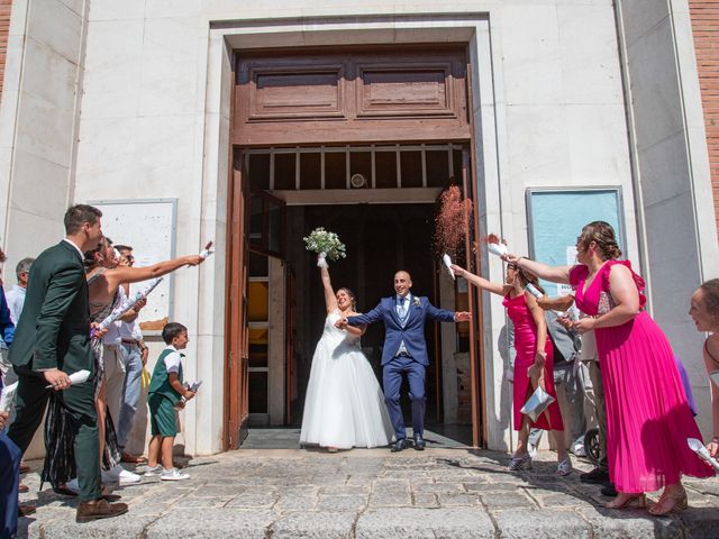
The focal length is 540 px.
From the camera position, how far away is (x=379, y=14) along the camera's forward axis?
20.0 feet

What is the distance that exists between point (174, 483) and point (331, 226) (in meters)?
11.2

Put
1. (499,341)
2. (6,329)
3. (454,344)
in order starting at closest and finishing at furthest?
(6,329) → (499,341) → (454,344)

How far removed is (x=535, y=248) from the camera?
5.66 m

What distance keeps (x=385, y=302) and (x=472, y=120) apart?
231 centimetres

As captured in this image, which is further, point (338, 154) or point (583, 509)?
point (338, 154)

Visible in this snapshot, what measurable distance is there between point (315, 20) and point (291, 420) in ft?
18.8

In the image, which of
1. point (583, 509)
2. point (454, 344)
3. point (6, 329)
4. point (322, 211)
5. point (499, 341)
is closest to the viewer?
point (583, 509)

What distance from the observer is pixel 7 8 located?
5.91 meters

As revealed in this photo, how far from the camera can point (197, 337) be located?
5.74m

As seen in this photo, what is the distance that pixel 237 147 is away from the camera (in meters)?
6.41

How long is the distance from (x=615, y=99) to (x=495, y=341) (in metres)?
2.98

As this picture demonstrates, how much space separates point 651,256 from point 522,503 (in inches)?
126

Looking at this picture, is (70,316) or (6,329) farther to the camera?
(6,329)

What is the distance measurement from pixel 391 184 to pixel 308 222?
5.66m

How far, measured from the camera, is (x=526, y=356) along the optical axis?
4.75 meters

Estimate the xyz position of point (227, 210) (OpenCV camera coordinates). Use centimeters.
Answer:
(-151, -68, 621)

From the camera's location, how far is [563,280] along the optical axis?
4.05 m

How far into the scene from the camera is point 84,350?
3.64 m

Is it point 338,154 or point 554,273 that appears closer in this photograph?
point 554,273

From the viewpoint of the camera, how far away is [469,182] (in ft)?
20.5

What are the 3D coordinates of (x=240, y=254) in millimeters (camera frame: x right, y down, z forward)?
(-1380, -177, 6312)

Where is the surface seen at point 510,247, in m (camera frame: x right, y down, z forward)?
(1.59, -0.23, 5.72)
